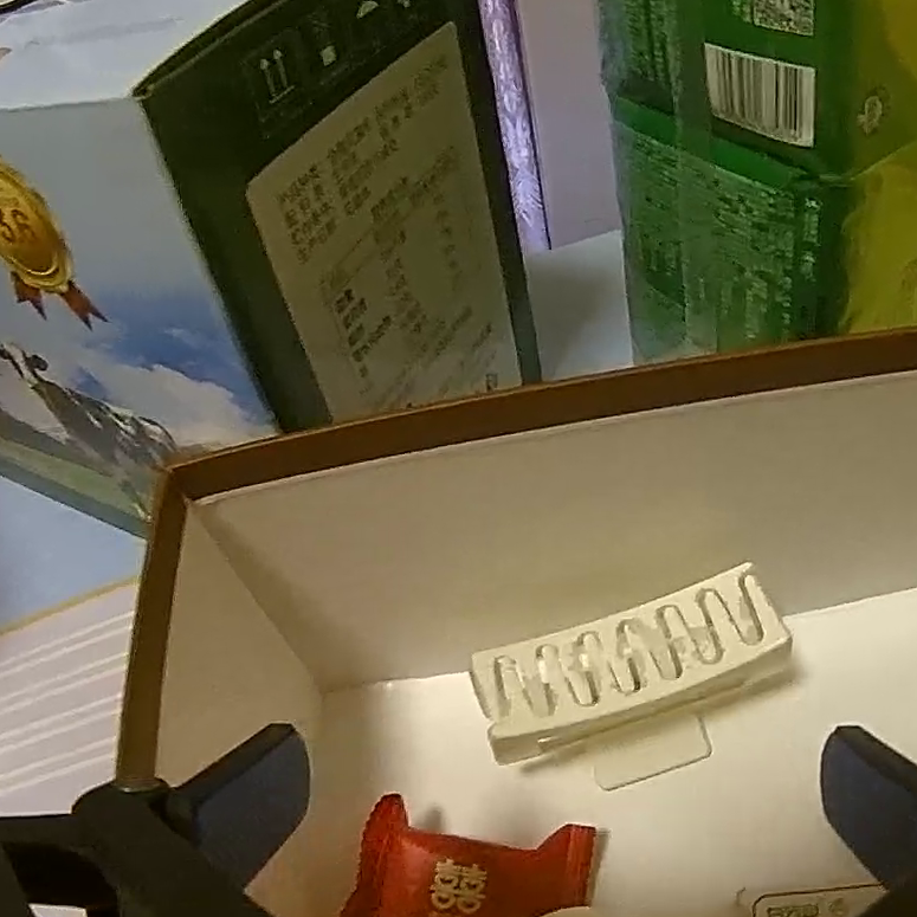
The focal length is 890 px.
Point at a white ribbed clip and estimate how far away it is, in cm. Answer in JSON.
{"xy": [632, 670], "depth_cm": 23.0}
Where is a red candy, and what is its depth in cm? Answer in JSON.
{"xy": [460, 880], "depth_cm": 21.6}
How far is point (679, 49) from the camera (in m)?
0.210
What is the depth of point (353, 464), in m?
0.198
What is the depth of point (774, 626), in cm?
22.8
